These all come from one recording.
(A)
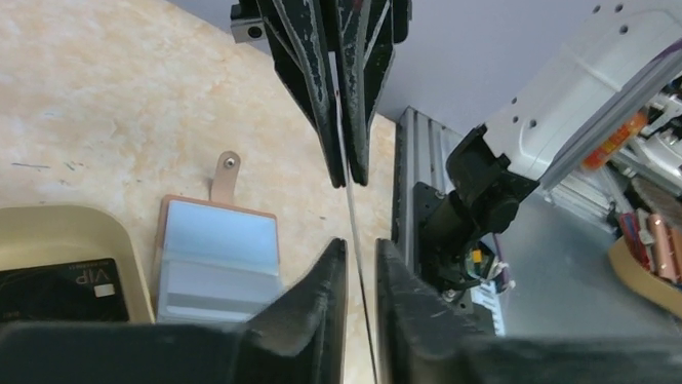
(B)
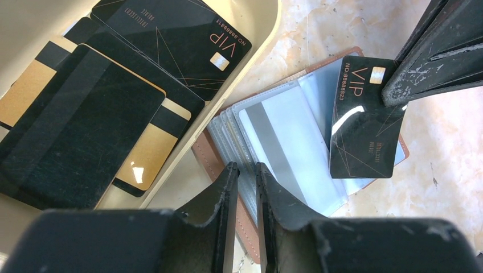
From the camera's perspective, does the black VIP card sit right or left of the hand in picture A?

left

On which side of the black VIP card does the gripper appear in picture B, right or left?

left

